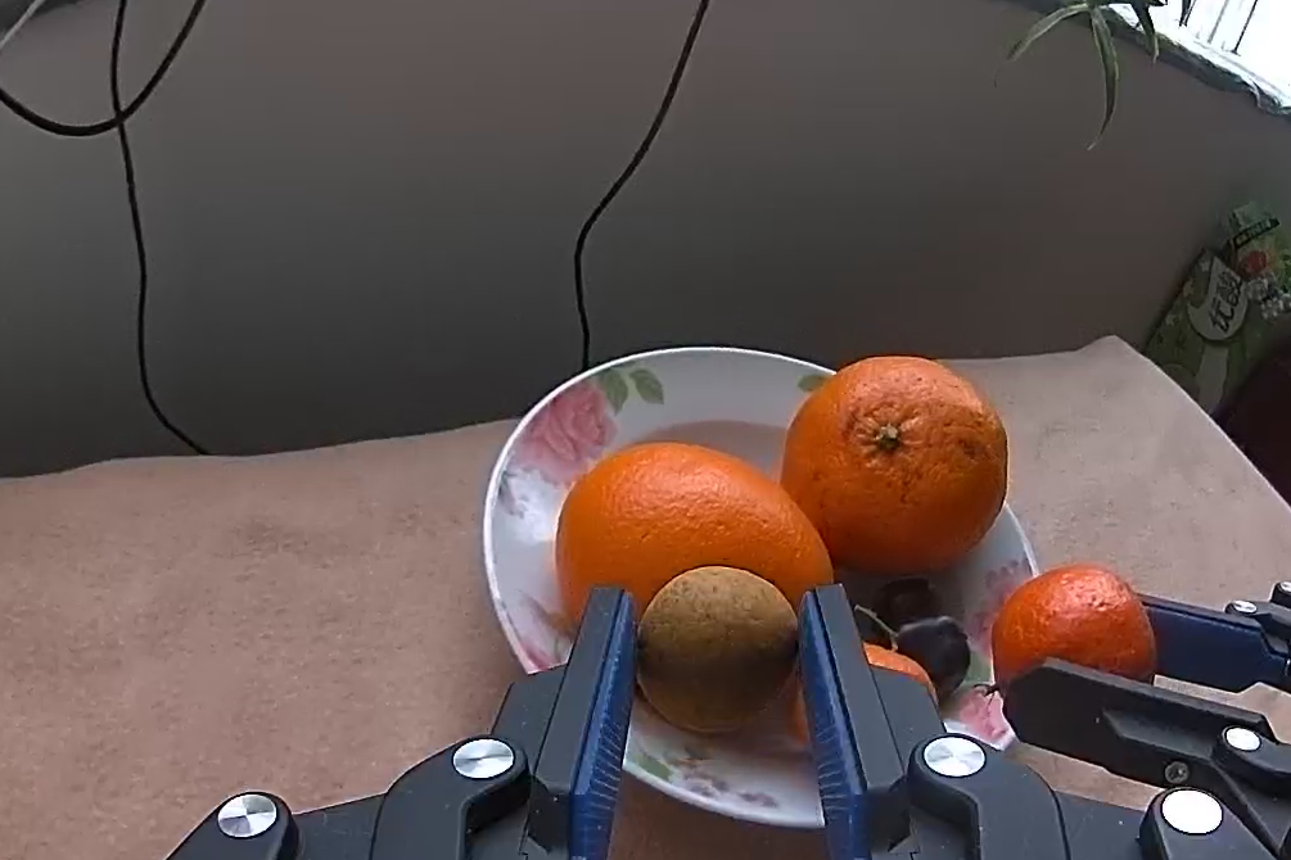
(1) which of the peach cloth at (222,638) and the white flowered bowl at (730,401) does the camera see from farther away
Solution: white flowered bowl
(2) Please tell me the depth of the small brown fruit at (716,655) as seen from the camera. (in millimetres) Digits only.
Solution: 113
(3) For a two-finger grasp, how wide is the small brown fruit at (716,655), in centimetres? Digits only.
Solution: 2.4
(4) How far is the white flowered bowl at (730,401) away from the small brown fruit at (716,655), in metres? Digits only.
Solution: 0.181
